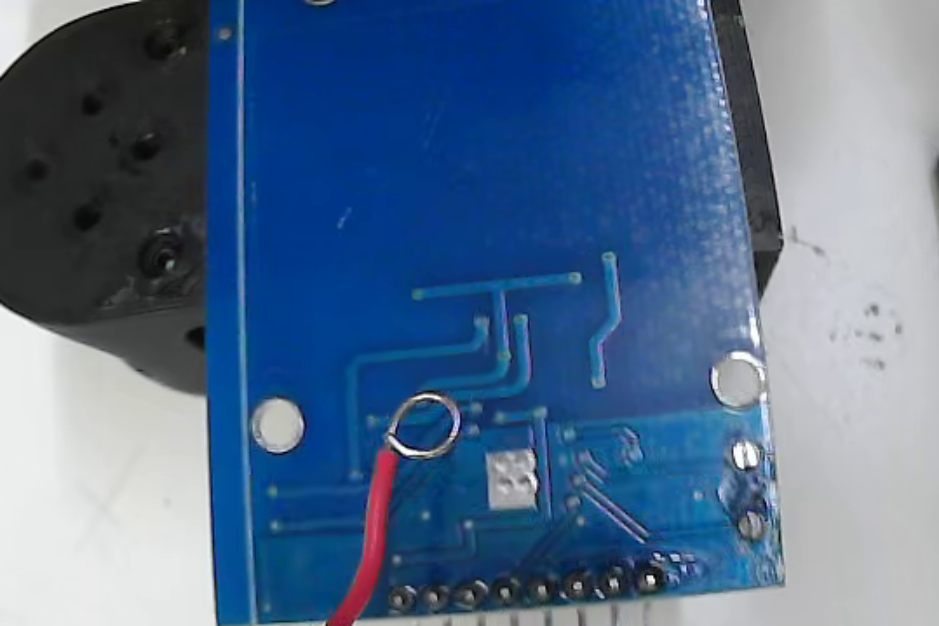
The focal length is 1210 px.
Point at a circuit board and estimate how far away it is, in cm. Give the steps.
Location: (476, 201)
Opposite edges: (208, 313), (754, 286)
Apparent span = sqrt((754 - 208)^2 + (313 - 286)^2) = 547 px
True span ≈ 8.6 cm
Depth = focal length * true span / apparent span = 1210 * 8.6 / 547 = 19.0 cm
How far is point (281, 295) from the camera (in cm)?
18.8
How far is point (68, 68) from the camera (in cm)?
20.9
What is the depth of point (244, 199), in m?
0.191
